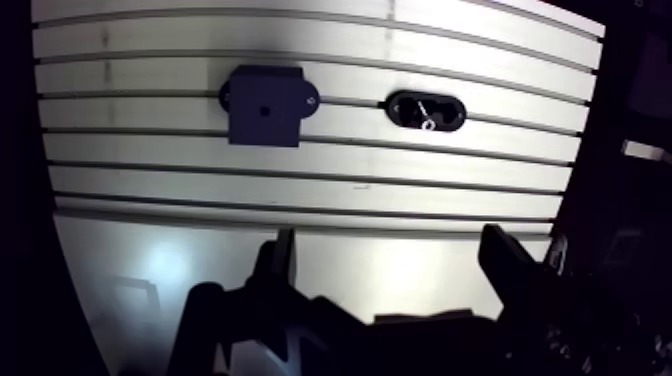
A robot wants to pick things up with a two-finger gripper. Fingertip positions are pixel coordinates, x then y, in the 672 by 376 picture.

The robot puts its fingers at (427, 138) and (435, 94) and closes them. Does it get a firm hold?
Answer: Yes

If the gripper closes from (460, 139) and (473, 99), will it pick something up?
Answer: No

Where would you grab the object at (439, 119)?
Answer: [[427, 140], [434, 91]]

